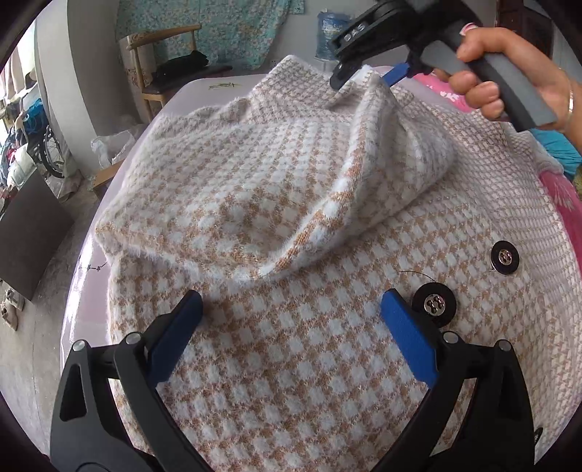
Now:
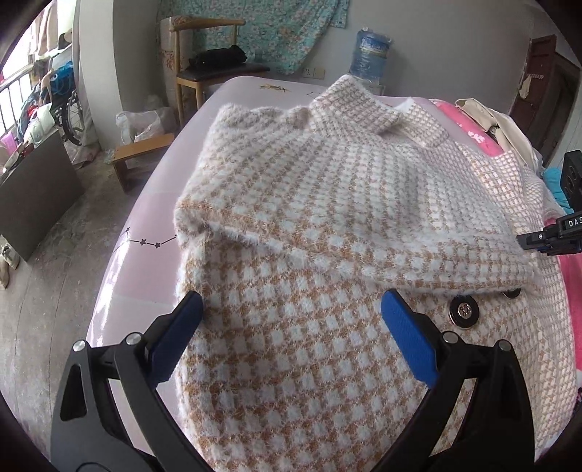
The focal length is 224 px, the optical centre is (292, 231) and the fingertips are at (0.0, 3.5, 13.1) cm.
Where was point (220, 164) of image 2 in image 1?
[134, 181]
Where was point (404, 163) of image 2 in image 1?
[347, 128]
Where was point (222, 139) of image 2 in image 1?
[143, 154]
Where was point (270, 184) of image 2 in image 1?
[174, 190]
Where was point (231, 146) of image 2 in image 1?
[149, 159]
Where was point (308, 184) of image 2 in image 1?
[219, 178]
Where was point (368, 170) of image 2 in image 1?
[297, 144]
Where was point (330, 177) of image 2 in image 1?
[250, 163]
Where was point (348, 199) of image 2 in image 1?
[259, 182]
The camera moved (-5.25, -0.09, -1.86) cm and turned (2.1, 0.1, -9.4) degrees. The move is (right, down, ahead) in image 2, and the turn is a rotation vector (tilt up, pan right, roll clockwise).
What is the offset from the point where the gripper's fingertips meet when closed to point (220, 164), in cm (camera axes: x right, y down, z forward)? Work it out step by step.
In image 1: (134, 181)
Lens distortion: too large to triangulate
Depth by eye ~ 15.6 cm
Right of the camera ~ -5.4 cm
Down from the camera ~ -5.0 cm
From the fingertips = (right, down, depth) - fingertips = (-5.4, -5.0, 15.6) - (0.0, 3.5, 13.1) = (-5.4, -8.5, 2.5) cm
If I closed now, would that point be between the fingertips? no
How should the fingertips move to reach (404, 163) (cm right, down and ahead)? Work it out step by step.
In image 1: (347, 128)
Lens distortion: too large to triangulate
Depth by eye ~ 20.7 cm
Right of the camera ~ 11.8 cm
Down from the camera ~ -7.2 cm
From the fingertips = (right, down, depth) - fingertips = (11.8, -7.2, 20.7) - (0.0, 3.5, 13.1) = (11.8, -10.7, 7.6) cm
If I closed now, would that point be between the fingertips? no
